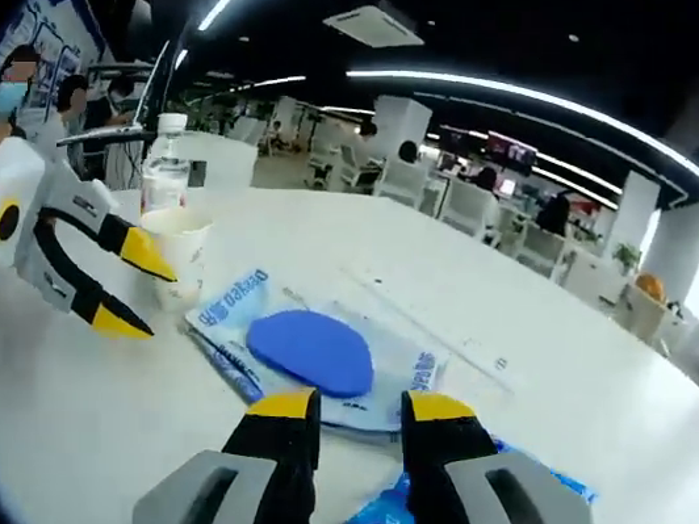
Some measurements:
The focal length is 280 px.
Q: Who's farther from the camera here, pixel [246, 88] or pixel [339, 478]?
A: Pixel [246, 88].
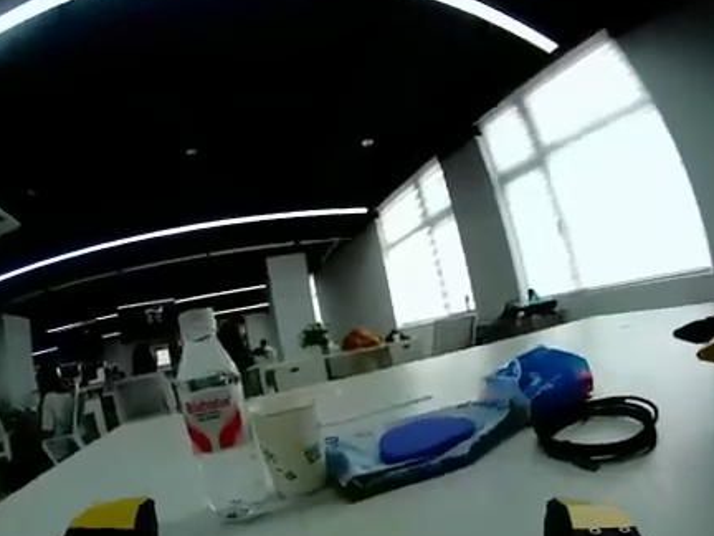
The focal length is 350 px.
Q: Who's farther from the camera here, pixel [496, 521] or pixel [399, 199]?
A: Pixel [399, 199].
